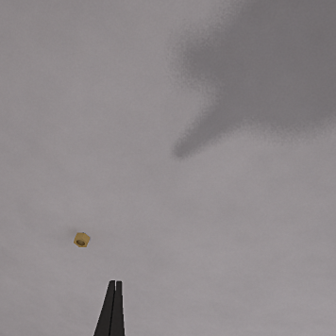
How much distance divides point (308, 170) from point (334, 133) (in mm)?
29

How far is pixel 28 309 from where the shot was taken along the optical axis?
1.382 feet

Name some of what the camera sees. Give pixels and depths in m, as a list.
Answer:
- nut (81, 239): 0.299 m

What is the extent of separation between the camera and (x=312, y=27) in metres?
0.18

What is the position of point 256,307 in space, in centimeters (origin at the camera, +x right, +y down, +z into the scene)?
(8.8, 13.9, 33.5)

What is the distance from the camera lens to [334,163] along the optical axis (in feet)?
0.73

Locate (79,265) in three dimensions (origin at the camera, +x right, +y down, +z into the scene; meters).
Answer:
(-0.091, 0.101, 0.338)

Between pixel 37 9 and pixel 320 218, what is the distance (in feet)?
0.75

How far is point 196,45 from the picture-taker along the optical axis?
18.9 centimetres

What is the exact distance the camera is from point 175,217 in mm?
273

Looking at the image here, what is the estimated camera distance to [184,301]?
1.145ft

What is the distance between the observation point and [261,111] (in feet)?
0.68

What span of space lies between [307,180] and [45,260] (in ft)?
0.86

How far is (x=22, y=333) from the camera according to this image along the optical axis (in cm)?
47.4
